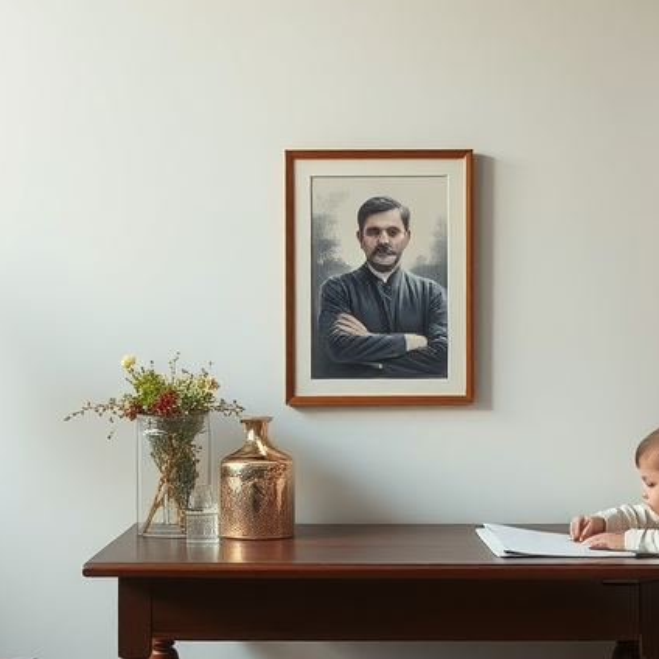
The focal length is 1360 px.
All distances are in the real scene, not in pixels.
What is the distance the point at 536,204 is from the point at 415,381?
0.49 m

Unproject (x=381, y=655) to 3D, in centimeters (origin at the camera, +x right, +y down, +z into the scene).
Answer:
(12, 74, 312)

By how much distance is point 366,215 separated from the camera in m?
3.09

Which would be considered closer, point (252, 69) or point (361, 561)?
point (361, 561)

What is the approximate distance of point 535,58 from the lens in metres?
3.08

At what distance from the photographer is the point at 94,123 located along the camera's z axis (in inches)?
123

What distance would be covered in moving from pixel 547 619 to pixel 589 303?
814mm

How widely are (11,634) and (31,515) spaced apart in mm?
275

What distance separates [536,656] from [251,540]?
2.54ft

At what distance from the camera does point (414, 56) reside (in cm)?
309

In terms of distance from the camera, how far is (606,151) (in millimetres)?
3084

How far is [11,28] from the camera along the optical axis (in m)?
3.13

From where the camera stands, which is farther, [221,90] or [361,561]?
[221,90]

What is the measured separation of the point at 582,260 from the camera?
3.09 meters

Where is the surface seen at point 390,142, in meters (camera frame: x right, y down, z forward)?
(0.14, -0.43, 3.10)

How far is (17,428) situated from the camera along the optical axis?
124 inches

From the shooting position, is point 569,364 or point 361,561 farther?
point 569,364

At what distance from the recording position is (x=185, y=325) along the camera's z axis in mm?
3131

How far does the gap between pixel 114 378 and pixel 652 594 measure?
1.31 m

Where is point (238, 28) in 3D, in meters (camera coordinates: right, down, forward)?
(-0.21, -0.69, 3.11)

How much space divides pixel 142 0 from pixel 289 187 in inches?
21.6
